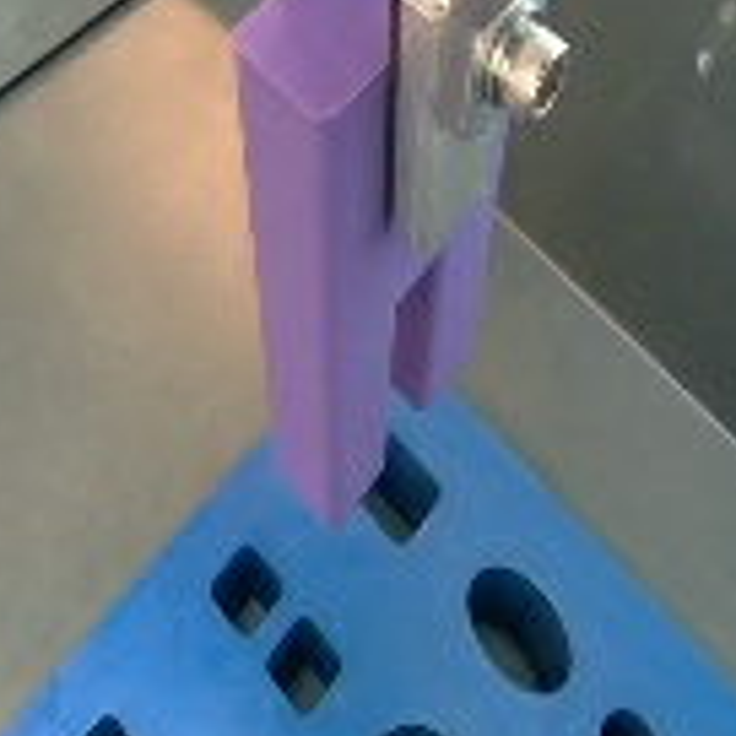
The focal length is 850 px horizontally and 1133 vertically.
How far into the scene is the peg at (359, 197), counting from the camera?
A: 20.3 centimeters
B: 13.7 centimeters
B
Report the depth value at the spot at (695, 549).
A: 25.4 centimeters
B: 41.9 centimeters
C: 69.0 centimeters
B
From the camera's viewpoint, is the spot at (62, 29) closer in than the spot at (251, 662)?
A: Yes
B: No
B
What distance separates the spot at (251, 662) from the peg at (359, 197)?
A: 48.5 centimeters
B: 22.6 centimeters
B
What depth would a depth sensor at the camera report for the spot at (116, 305)?
A: 69.5 centimeters
B: 45.0 centimeters
B
please estimate depth for the spot at (462, 516)
A: 36.2 centimeters
B: 50.7 centimeters
A
Compute the norm of the vector from the spot at (695, 549) to the spot at (116, 305).
A: 31.0 centimeters
B: 48.3 centimeters
C: 75.3 centimeters
A
